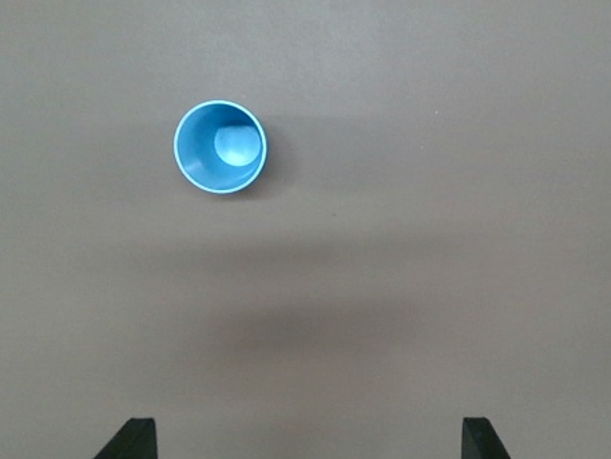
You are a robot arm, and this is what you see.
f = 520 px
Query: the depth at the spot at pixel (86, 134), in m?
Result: 0.547 m
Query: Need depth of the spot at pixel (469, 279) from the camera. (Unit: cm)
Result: 57.1 cm
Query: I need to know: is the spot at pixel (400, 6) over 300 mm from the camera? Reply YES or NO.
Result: YES
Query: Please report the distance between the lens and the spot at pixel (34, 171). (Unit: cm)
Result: 55.6 cm
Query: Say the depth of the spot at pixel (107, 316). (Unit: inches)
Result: 23.2 in
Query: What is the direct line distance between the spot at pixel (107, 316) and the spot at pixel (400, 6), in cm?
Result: 45.5 cm
